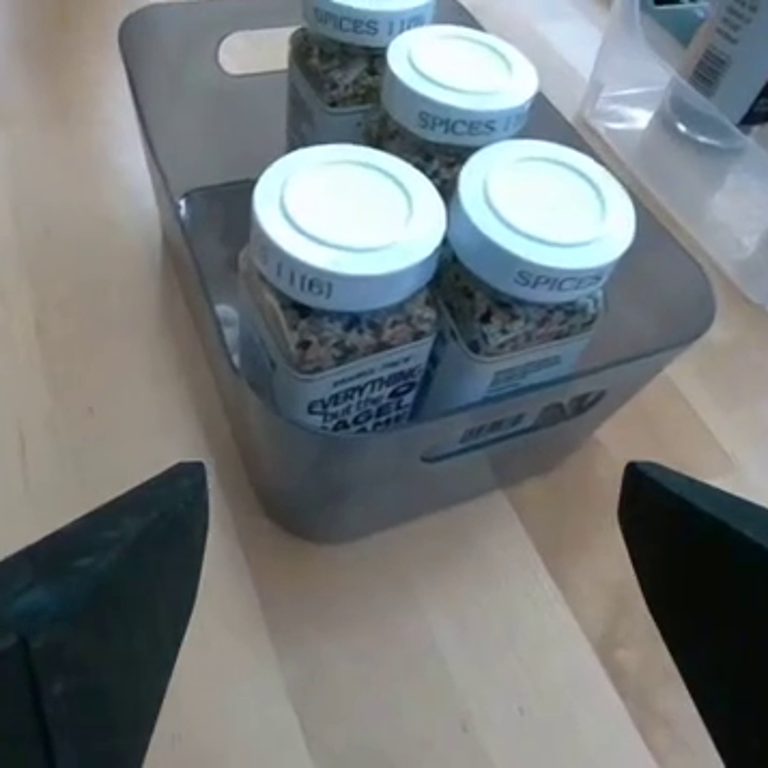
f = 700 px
[request] Give the along-axis distance from the fingertip plane to the white-lidded jar at [340, 254]. Answer in cm.
[reply] 6.0 cm
[request] Give the along-axis distance from the fingertip plane to the grey tray at [345, 485]. Answer in cm.
[reply] 7.4 cm
[request] Tell me if the white-lidded jar at [340, 254] is further right than the fingers.
[reply] no
[request] How far left/right must the TCP travel to sit in line with the grey tray at [345, 485] in cm?
[reply] 1.2 cm to the left
